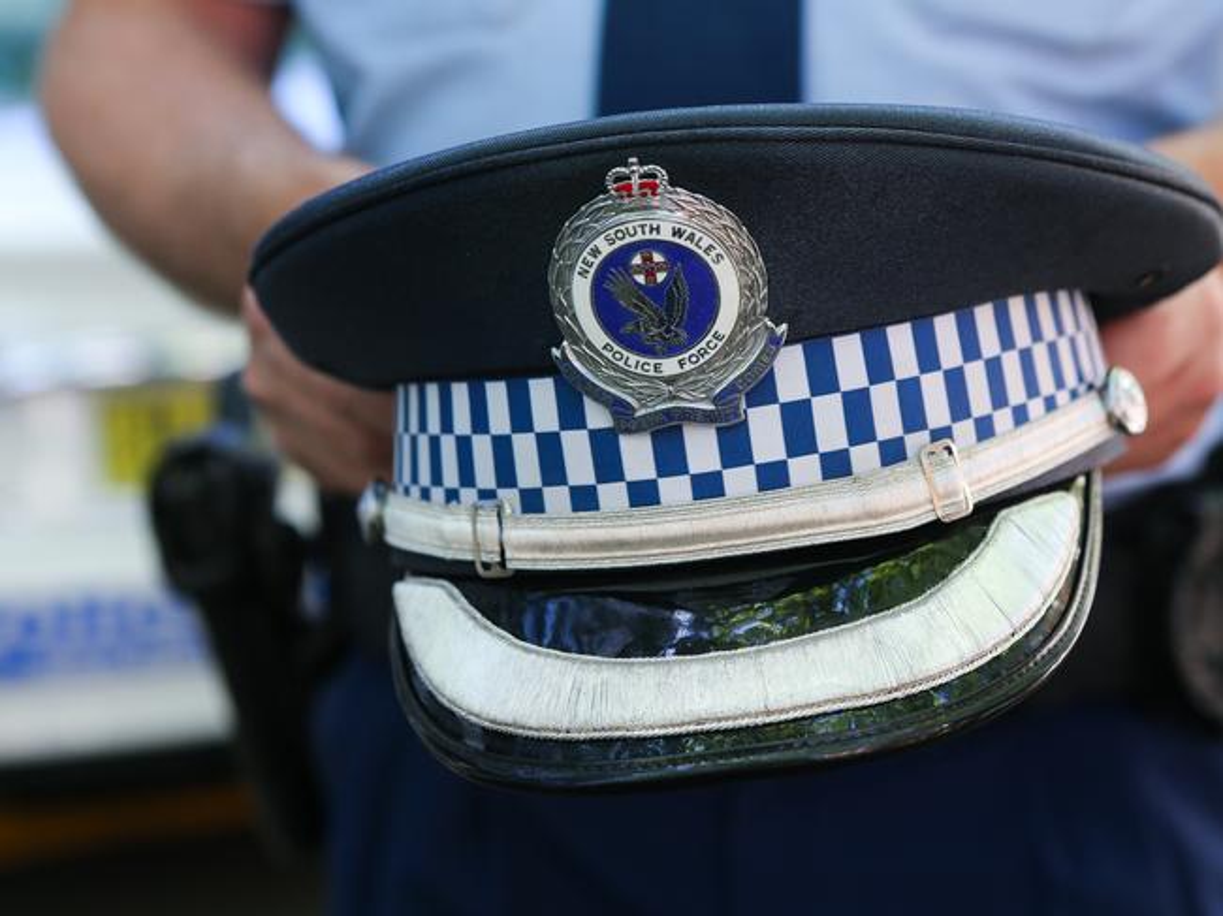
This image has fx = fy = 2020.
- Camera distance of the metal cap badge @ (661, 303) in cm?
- About 47.8 cm.
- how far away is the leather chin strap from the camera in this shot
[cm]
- About 48.8 cm.
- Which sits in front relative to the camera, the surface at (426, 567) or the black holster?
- The surface at (426, 567).
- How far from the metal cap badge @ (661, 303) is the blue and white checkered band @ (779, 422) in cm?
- About 4.4 cm.
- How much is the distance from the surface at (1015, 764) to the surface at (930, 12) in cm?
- About 23.1 cm.
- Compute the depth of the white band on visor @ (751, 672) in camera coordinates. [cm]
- About 48.1 cm.
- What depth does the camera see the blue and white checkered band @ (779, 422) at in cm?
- About 49.4 cm.
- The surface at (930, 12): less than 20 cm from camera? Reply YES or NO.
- NO.
